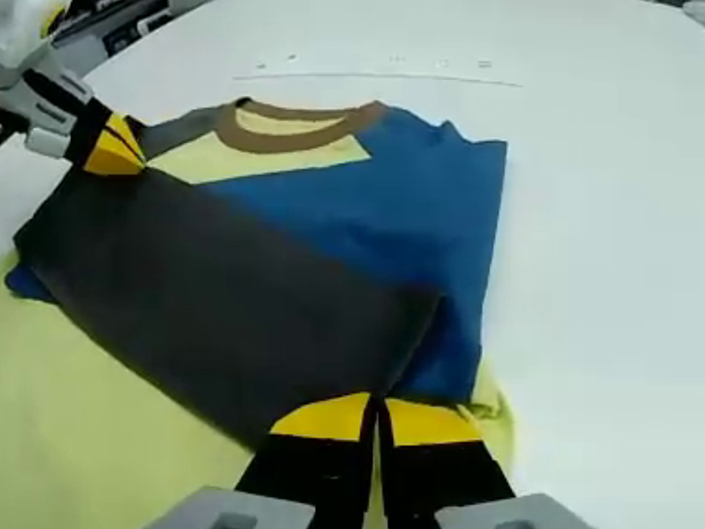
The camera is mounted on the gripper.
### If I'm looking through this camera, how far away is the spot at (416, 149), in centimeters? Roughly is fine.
23

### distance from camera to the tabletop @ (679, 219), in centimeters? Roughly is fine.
17

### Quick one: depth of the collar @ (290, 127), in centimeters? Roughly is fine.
27

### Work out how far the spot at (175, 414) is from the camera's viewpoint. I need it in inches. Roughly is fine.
6

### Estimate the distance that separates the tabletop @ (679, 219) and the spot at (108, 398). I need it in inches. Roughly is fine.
12

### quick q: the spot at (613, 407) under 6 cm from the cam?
no

